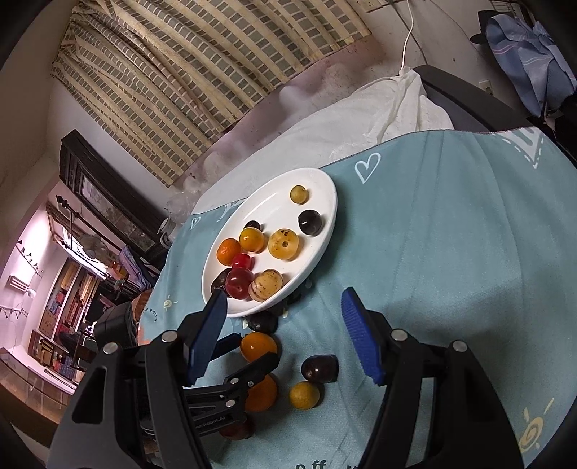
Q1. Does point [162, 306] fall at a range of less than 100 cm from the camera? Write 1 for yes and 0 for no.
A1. 1

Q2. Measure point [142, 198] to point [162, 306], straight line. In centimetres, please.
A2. approx. 144.9 cm

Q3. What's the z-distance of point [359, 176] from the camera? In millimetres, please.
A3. approx. 281 mm

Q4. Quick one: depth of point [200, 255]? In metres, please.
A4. approx. 0.503 m

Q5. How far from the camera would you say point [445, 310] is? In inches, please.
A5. approx. 4.8 in

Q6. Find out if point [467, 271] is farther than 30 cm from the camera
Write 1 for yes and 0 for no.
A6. 0

